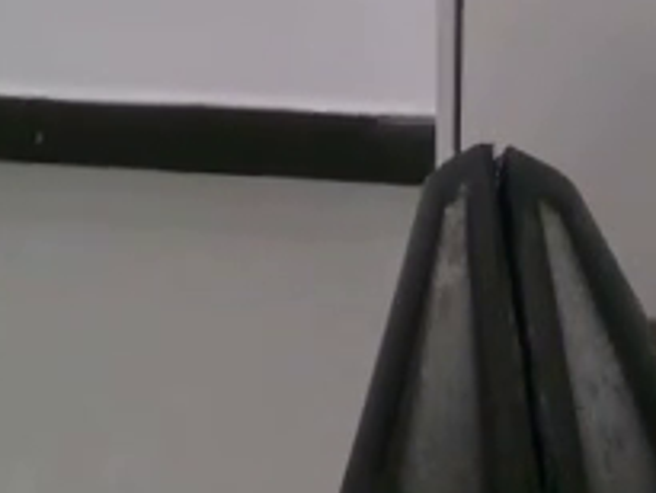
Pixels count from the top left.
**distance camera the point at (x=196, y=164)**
About 35.7 inches.

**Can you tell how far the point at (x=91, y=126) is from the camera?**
Close to 35.4 inches.

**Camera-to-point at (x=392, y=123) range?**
Its depth is about 33.4 inches.

